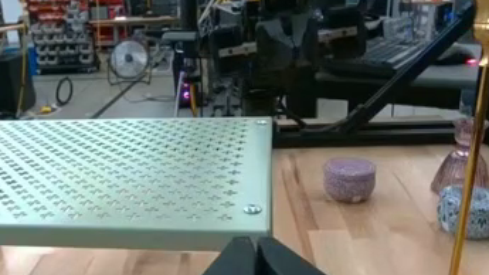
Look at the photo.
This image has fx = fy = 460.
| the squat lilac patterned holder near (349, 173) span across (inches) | 2.3 |
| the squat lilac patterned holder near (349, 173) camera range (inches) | 21.8 |
